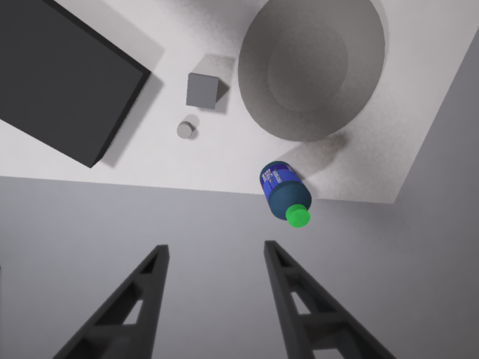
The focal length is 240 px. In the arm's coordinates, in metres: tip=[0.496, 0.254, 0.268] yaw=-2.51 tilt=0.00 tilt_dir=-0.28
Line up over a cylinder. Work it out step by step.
Cylinder: pixel (185, 129)
Going straight down, the gripper lands at: (213, 106)
Error right in the picture ≈ -0.045 m
Error up in the picture ≈ -0.038 m
Picture right, in the arm's axes = (cos(yaw), sin(yaw)) = (cos(-2.51), sin(-2.51)) = (-0.807, -0.590)
Picture up, in the arm's axes = (-sin(yaw), cos(yaw)) = (0.590, -0.807)
Move = error right × picture right + error up × picture up = -0.045 × (-0.807, -0.590) + (-0.038) × (0.590, -0.807) = (0.014, 0.057) m
Goal = tip + move = (0.496, 0.254) + (0.014, 0.057) = (0.510, 0.311) m
Length of the move = √(0.014² + 0.057²) = 0.059 m
Lined up already (within 0.02 m)? 0.059 ≥ 0.02, so no
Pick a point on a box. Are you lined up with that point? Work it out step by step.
Box: pixel (52, 73)
Going straight down, the gripper lands at: (213, 106)
Error right in the picture ≈ -0.201 m
Error up in the picture ≈ 0.043 m
Picture right, in the arm's axes = (cos(yaw), sin(yaw)) = (cos(-2.51), sin(-2.51)) = (-0.807, -0.590)
Picture up, in the arm's axes = (-sin(yaw), cos(yaw)) = (0.590, -0.807)
Move = error right × picture right + error up × picture up = -0.201 × (-0.807, -0.590) + 0.043 × (0.590, -0.807) = (0.188, 0.084) m
Goal = tip + move = (0.496, 0.254) + (0.188, 0.084) = (0.684, 0.338) m
Length of the move = √(0.188² + 0.084²) = 0.206 m
Lined up (within 0.02 m)? 0.206 ≥ 0.02, so no
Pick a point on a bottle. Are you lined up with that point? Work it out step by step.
Bottle: pixel (286, 193)
Going straight down, the gripper lands at: (213, 106)
Error right in the picture ≈ 0.099 m
Error up in the picture ≈ -0.111 m
Picture right, in the arm's axes = (cos(yaw), sin(yaw)) = (cos(-2.51), sin(-2.51)) = (-0.807, -0.590)
Picture up, in the arm's axes = (-sin(yaw), cos(yaw)) = (0.590, -0.807)
Move = error right × picture right + error up × picture up = 0.099 × (-0.807, -0.590) + (-0.111) × (0.590, -0.807) = (-0.145, 0.031) m
Goal = tip + move = (0.496, 0.254) + (-0.145, 0.031) = (0.351, 0.285) m
Length of the move = √((-0.145)² + 0.031²) = 0.148 m
Lined up (within 0.02 m)? 0.148 ≥ 0.02, so no
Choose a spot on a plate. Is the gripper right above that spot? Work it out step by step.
Plate: pixel (311, 62)
Going straight down, the gripper lands at: (213, 106)
Error right in the picture ≈ 0.145 m
Error up in the picture ≈ 0.054 m
Picture right, in the arm's axes = (cos(yaw), sin(yaw)) = (cos(-2.51), sin(-2.51)) = (-0.807, -0.590)
Picture up, in the arm's axes = (-sin(yaw), cos(yaw)) = (0.590, -0.807)
Move = error right × picture right + error up × picture up = 0.145 × (-0.807, -0.590) + 0.054 × (0.590, -0.807) = (-0.085, -0.129) m
Goal = tip + move = (0.496, 0.254) + (-0.085, -0.129) = (0.411, 0.125) m
Length of the move = √((-0.085)² + (-0.129)²) = 0.154 m
Lined up (within 0.02 m)? 0.154 ≥ 0.02, so no
